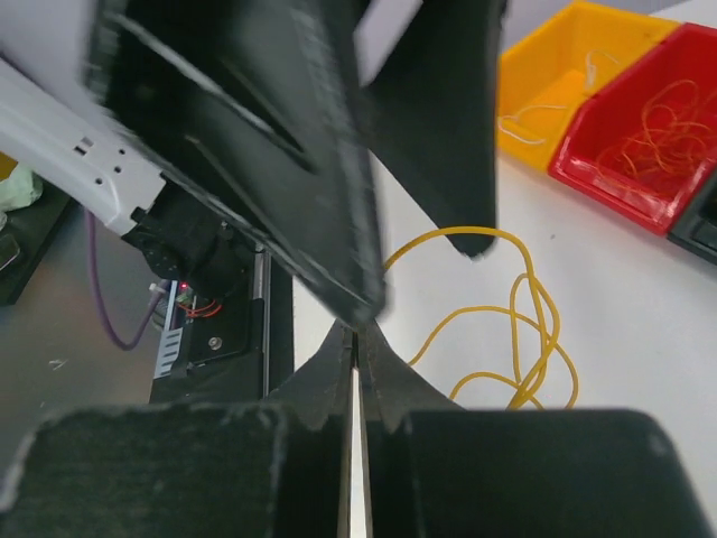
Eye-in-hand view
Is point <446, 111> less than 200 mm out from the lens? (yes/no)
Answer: yes
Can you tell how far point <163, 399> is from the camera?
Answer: 449 mm
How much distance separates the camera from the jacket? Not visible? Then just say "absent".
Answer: absent
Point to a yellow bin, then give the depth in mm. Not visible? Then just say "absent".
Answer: <559, 67>, 513 mm
